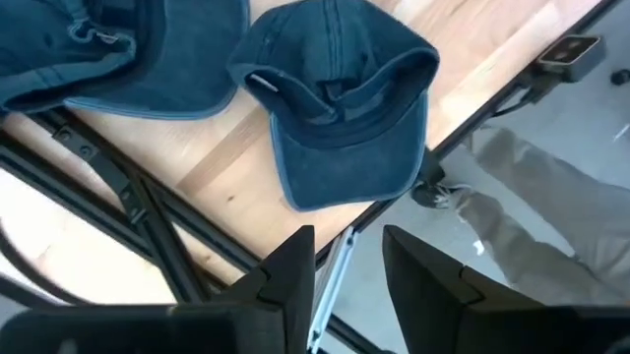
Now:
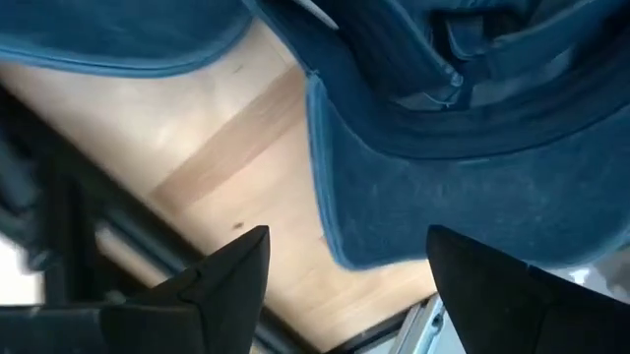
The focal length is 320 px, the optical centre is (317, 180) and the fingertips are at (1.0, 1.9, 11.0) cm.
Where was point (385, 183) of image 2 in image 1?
[310, 162]
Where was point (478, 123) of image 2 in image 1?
[350, 128]
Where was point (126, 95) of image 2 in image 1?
[163, 131]
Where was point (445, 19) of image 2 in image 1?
[325, 84]
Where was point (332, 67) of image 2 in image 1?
[280, 107]
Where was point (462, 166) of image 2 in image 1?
[345, 150]
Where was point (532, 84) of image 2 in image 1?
[371, 107]
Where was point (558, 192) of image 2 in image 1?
[389, 157]
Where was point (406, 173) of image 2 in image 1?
[319, 156]
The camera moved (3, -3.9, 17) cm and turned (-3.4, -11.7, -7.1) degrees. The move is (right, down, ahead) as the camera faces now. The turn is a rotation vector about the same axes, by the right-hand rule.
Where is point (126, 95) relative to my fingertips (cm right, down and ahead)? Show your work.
Match in image 1: (163, 131)
Lens distortion: small
Corrected for the turn = (163, 131) rotated by (3.4, 11.7, 7.1) degrees = (244, 102)
Parallax in x = 244 - 126 = 118 px
Pixels from centre = 244 - 317 = -73 px
Depth = (focal length · move right - pixels from centre · move ahead) / parallax = (320 · 3 - (-73) · 17) / 118 = (960 - (-1241)) / 118 = 2201 / 118 = 18.7 cm
Right of the camera = (x - centre x) · depth / focal length = (126 - 317) · 18.7 / 320 = -11.2 cm
Down from the camera = (y - centre y) · depth / focal length = (95 - 180) · 18.7 / 320 = -5.0 cm
From the fingertips = (right, down, depth) - fingertips = (-11.2, -5.0, 18.7) - (1.0, 1.9, 11.0) = (-12.2, -6.9, 7.7) cm
Is that point where the fingertips would close? no
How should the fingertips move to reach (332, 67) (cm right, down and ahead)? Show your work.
Match in image 1: (280, 107)
Lens distortion: small, but the parallax is too slight for a reliable depth
Depth ≈ 12.6 cm
Right of the camera = (x - centre x) · depth / focal length = (332 - 317) · 12.6 / 320 = 0.6 cm
Down from the camera = (y - centre y) · depth / focal length = (67 - 180) · 12.6 / 320 = -4.4 cm
From the fingertips = (right, down, depth) - fingertips = (0.6, -4.4, 12.6) - (1.0, 1.9, 11.0) = (-0.4, -6.3, 1.6) cm
Is that point where the fingertips would close? no
